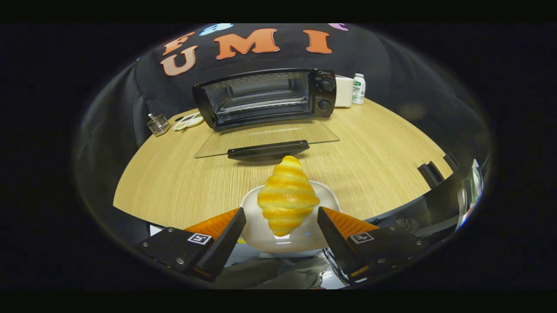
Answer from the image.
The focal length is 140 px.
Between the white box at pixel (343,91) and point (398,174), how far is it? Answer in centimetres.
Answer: 36.5 cm
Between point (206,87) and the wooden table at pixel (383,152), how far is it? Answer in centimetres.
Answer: 47.3 cm
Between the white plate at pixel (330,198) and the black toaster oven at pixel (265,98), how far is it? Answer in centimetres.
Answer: 37.8 cm
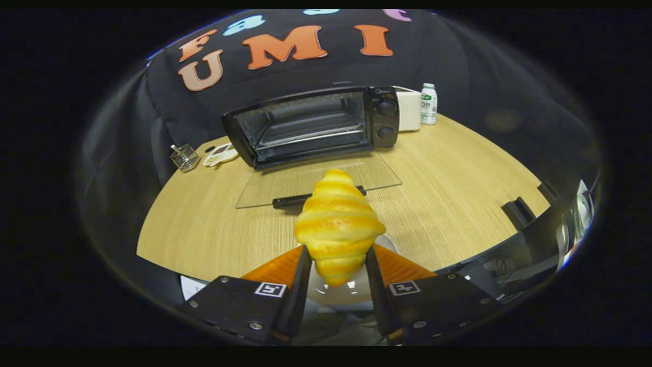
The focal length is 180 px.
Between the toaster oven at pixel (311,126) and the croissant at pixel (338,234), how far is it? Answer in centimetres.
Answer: 40.8 cm
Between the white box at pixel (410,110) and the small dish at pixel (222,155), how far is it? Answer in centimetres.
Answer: 63.3 cm
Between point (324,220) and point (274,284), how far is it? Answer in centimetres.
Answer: 6.0 cm
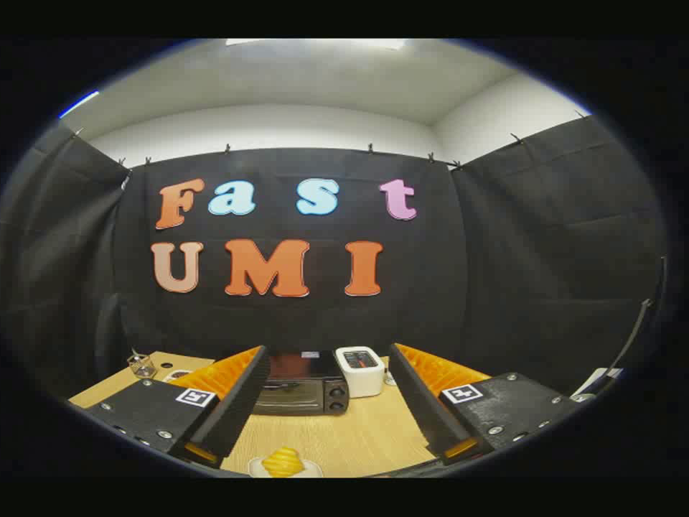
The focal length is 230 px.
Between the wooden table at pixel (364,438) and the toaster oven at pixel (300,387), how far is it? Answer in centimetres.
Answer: 24.4 cm
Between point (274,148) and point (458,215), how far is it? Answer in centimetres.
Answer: 103.3 cm
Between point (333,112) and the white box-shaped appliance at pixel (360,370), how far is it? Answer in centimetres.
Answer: 149.1 cm
